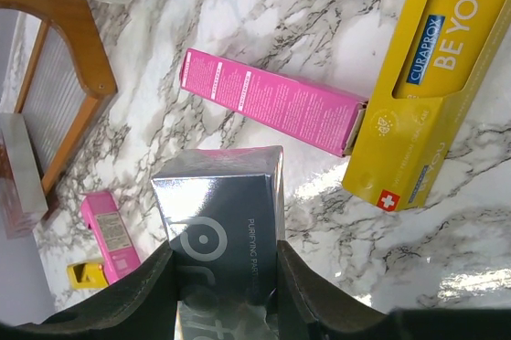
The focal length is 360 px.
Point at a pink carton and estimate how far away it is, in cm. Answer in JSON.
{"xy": [323, 115], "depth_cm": 20.8}
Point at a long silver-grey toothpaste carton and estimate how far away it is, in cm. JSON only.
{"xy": [218, 197], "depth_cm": 11.9}
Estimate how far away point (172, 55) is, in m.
0.356
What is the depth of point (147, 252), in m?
0.457
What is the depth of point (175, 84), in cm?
35.9
